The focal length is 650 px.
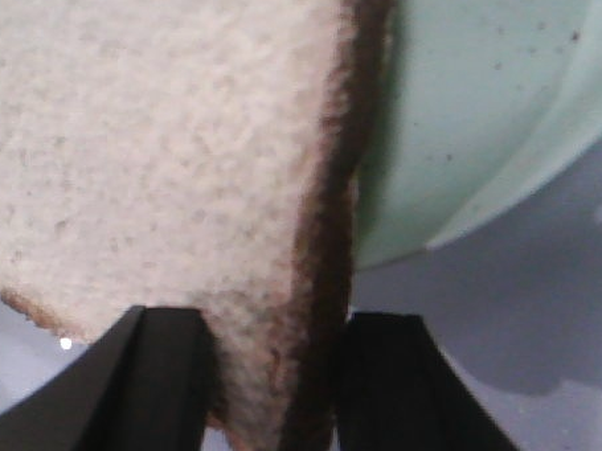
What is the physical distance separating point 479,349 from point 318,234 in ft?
0.188

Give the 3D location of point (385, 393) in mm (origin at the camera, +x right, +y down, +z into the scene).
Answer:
(12, 23, 92)

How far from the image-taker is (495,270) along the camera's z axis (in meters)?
0.130

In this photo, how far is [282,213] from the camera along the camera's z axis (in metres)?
0.098

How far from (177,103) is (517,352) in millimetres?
81

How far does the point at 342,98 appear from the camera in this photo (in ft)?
0.296

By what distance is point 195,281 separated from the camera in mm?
115

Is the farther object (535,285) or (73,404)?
(535,285)

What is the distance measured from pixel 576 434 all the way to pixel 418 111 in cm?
6.9

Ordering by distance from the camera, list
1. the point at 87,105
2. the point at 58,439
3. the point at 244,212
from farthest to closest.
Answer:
the point at 87,105
the point at 244,212
the point at 58,439

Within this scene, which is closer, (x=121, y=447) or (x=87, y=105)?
(x=121, y=447)

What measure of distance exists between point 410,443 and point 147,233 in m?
0.063

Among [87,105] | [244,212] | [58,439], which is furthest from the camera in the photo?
[87,105]

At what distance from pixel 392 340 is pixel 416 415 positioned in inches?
0.75

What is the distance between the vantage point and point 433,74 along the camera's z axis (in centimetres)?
12.2

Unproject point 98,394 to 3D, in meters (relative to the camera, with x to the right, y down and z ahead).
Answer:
(-0.026, 0.022, 0.084)

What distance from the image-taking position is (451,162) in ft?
0.410

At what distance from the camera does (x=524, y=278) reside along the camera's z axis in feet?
0.417

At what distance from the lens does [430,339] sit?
10.6 cm

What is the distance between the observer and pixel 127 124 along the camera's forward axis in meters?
0.118

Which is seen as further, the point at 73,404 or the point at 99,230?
the point at 99,230

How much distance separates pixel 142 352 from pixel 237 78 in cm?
4.5

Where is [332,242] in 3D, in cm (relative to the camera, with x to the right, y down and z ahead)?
(0.5, 0.3, 9.8)
